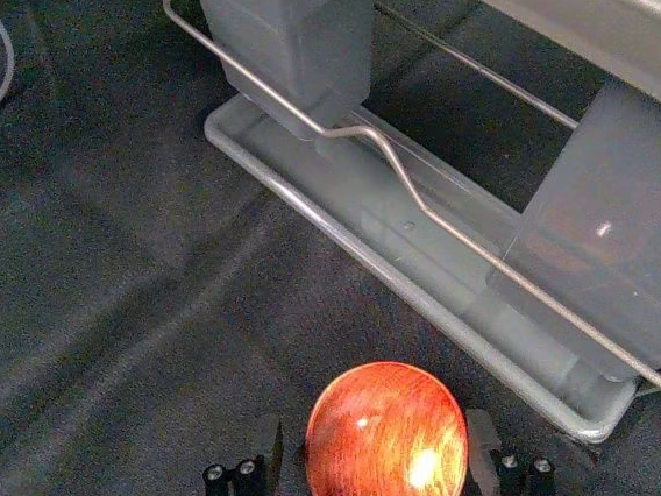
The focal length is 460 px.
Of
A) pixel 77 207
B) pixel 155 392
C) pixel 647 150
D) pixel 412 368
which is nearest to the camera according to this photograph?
pixel 647 150

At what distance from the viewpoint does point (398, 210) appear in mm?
222

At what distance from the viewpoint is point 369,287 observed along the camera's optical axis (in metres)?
0.218

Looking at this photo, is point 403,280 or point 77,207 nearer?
point 403,280

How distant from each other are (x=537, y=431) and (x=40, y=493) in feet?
0.689

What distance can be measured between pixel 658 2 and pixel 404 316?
0.160 m

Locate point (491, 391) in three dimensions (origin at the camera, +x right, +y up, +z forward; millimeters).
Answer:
(70, -63, 195)

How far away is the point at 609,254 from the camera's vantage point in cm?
12.0

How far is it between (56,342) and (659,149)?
9.47 inches

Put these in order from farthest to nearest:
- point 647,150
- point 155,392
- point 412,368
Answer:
point 155,392 > point 412,368 > point 647,150

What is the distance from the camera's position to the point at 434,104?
0.266 meters

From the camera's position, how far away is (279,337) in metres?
0.211

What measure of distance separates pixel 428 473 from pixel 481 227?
0.376 feet

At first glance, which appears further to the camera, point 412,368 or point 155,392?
point 155,392

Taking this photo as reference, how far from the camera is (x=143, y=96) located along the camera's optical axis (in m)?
0.277

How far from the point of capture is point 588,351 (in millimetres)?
162

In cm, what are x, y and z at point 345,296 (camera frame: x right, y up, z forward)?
(0.7, -2.3, 21.7)

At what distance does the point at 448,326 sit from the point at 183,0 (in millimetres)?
262

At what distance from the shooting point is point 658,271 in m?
0.111

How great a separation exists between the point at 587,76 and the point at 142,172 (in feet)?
0.863

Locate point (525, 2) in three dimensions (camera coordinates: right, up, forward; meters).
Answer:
(0.035, 0.043, 0.081)

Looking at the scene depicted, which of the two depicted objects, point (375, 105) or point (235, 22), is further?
point (375, 105)

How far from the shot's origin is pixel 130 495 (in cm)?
18.9
